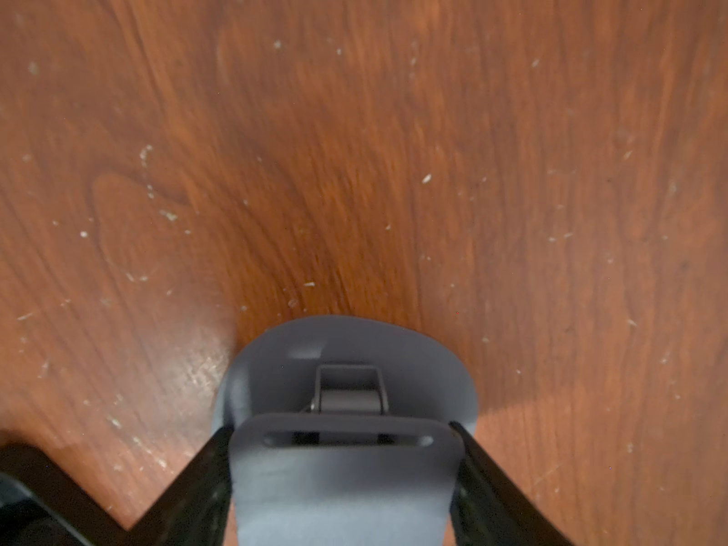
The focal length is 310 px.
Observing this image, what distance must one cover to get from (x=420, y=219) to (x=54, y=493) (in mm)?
129

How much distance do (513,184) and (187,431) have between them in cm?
11.2

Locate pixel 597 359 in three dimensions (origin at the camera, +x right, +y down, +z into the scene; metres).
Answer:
(0.072, 0.025, 0.102)

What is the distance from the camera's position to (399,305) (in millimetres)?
85

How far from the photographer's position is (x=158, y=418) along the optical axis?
0.285ft

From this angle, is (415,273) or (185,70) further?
(415,273)

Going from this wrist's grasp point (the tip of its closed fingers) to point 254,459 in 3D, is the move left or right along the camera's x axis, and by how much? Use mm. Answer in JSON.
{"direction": "left", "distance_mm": 18}

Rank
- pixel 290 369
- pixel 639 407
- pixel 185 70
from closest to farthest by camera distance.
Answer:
pixel 185 70 < pixel 290 369 < pixel 639 407

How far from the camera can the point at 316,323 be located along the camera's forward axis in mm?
81

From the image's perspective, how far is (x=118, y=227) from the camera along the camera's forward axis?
0.224 feet

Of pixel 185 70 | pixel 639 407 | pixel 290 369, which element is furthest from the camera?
pixel 639 407

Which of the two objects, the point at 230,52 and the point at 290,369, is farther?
the point at 290,369

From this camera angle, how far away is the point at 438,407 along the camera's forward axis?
0.091m

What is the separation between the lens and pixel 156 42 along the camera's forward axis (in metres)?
0.058

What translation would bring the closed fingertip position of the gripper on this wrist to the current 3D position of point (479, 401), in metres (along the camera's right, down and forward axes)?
(0.043, -0.012, 0.005)

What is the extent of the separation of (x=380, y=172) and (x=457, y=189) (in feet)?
0.065

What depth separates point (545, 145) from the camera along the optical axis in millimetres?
77

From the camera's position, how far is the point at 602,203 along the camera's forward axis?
0.084 m

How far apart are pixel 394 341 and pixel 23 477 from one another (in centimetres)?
11.1

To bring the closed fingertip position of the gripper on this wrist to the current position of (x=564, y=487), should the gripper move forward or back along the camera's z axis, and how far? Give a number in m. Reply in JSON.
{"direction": "forward", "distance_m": 0.026}

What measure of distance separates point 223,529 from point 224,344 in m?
0.048

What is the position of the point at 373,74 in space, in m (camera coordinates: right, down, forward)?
(0.002, -0.040, 0.066)

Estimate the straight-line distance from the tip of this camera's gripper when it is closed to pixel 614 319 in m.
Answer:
0.089

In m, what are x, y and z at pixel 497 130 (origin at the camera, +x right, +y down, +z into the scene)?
(0.031, -0.031, 0.074)

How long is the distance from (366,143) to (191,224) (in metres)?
0.045

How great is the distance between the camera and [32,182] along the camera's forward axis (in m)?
0.063

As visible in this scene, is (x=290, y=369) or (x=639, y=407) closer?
(x=290, y=369)
